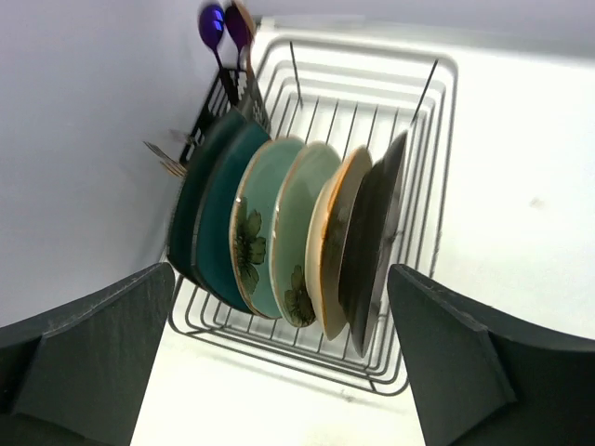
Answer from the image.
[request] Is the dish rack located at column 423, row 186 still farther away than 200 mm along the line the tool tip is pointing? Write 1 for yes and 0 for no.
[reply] 1
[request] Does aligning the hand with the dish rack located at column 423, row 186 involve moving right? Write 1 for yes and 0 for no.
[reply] 1
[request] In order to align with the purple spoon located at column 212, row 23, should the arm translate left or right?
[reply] Left
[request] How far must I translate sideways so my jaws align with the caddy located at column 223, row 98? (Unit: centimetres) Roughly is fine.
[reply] 9 cm to the left
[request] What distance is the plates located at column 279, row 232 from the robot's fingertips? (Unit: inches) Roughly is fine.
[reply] ~6 in
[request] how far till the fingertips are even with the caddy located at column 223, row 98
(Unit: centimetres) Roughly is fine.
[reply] ~37 cm
